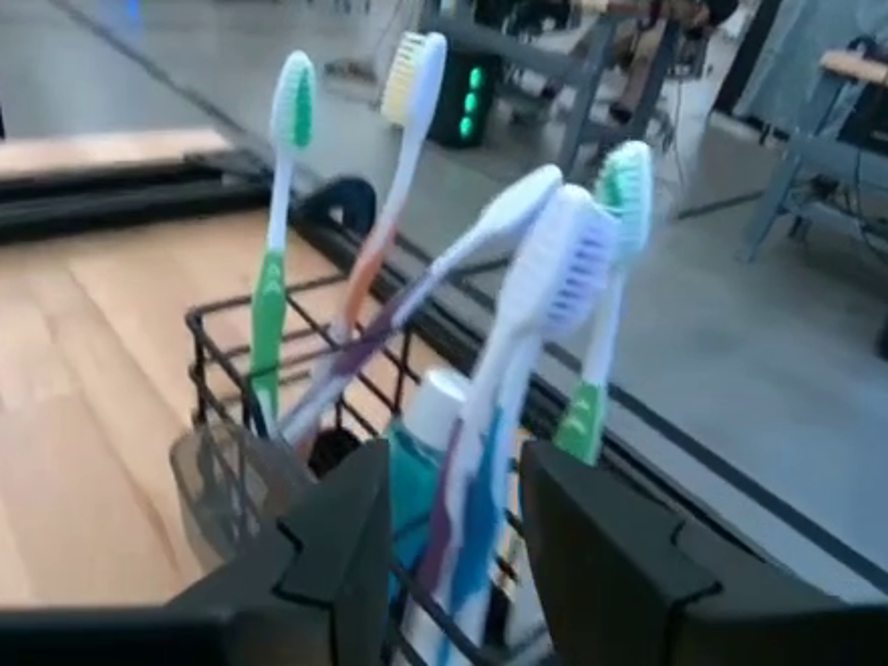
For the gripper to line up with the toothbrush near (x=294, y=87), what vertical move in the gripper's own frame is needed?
Move 6.3 centimeters up.

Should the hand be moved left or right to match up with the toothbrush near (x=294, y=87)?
Left!

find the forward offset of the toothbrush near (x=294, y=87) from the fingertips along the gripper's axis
About 13.2 centimeters, forward only.

